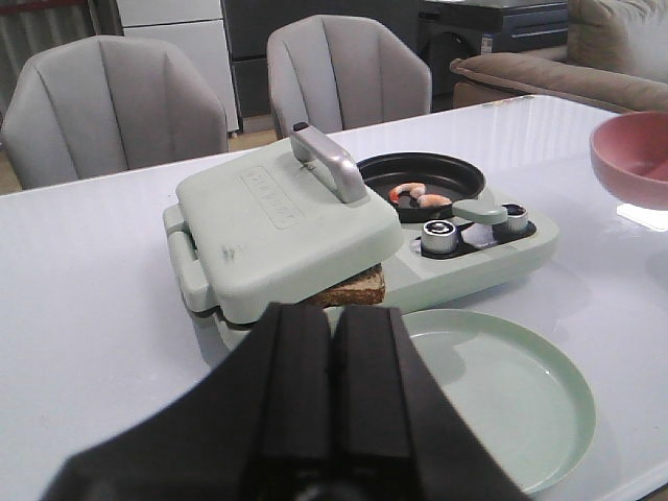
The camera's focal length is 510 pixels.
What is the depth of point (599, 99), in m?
1.478
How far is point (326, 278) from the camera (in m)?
0.407
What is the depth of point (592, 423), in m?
0.359
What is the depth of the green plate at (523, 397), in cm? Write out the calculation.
Real size: about 15.6 cm
Opposite edges: (456, 310), (575, 465)
Apparent size = sqrt((575 - 456)^2 + (465 - 310)^2) = 195 px
Depth = focal length * real size / apparent size = 510 * 15.6 / 195 = 40.8 cm
